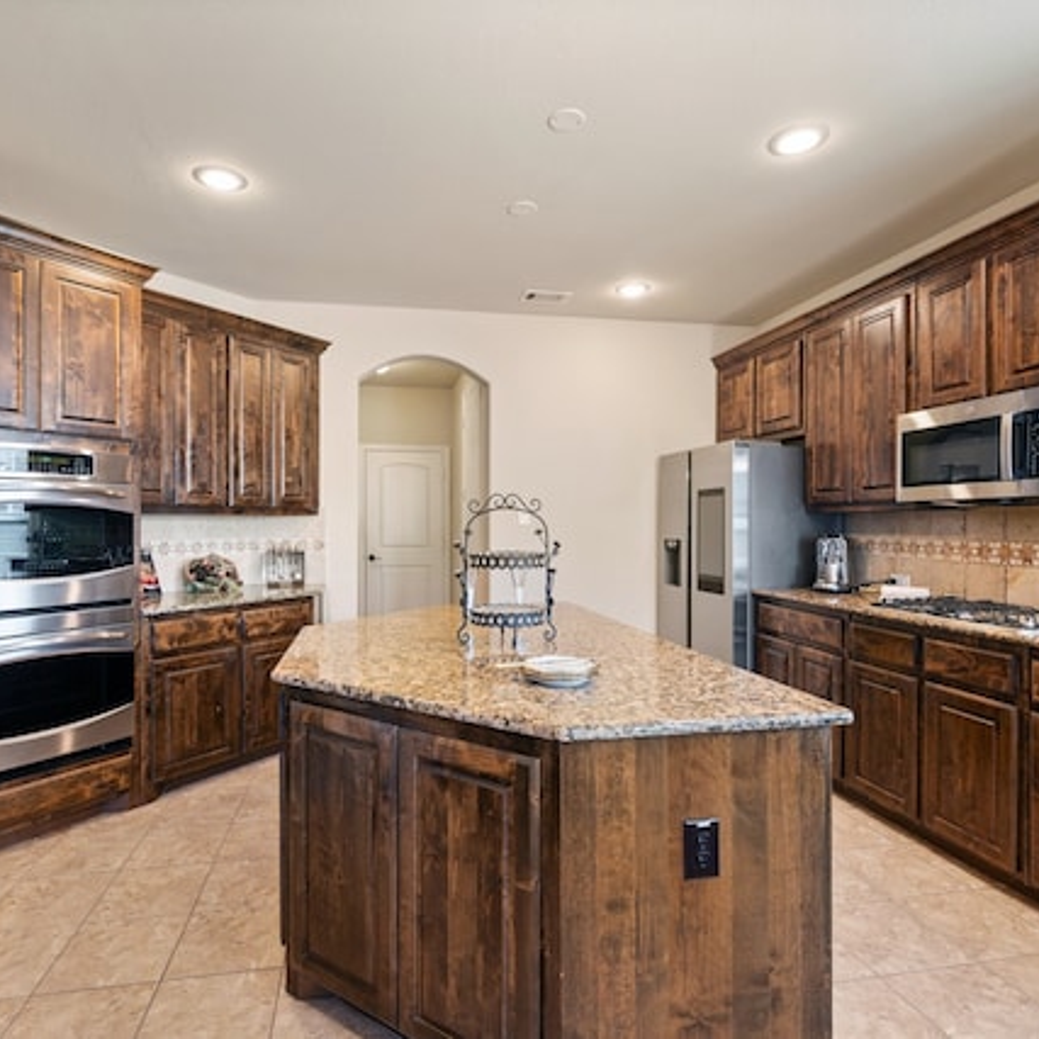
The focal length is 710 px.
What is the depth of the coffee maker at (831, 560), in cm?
381.2
